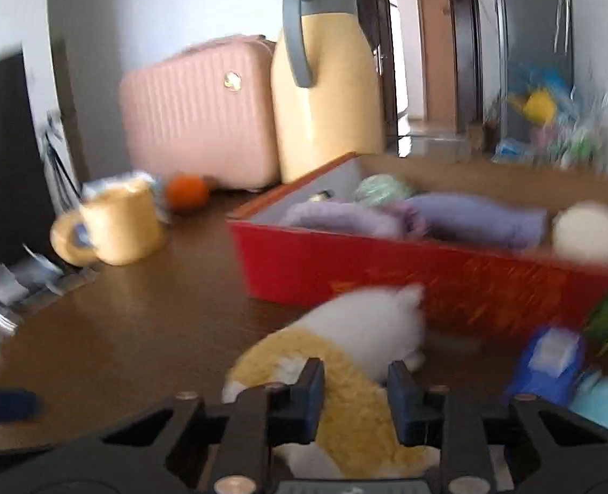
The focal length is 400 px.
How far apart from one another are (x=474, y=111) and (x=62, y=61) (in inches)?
189.57

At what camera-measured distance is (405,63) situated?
14.829ft

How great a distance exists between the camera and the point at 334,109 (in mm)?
460

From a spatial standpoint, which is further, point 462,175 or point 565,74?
point 565,74

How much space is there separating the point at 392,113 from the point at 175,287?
14.656 feet

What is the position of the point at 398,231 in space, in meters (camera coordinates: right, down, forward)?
(0.069, -0.011, 0.289)

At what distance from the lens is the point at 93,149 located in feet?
12.971

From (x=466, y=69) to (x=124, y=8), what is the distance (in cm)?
372.7

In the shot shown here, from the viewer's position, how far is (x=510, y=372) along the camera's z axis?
210 mm

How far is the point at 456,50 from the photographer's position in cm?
399.7

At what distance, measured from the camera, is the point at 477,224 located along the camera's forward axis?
0.337 metres

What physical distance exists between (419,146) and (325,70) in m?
3.854

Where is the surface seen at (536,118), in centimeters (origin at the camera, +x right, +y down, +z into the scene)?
(147.6, -86.6, 217.8)

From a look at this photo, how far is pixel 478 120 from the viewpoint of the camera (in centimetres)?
417.3

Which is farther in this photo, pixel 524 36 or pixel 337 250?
pixel 524 36

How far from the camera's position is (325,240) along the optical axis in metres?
0.263

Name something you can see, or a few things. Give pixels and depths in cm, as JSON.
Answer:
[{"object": "green ball", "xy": [380, 189], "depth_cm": 40.9}, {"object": "box", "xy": [353, 270], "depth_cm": 26.3}, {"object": "cream ball", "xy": [586, 232], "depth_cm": 26.6}, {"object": "blue packet", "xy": [546, 361], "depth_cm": 14.7}]

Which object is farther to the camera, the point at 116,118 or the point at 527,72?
the point at 116,118
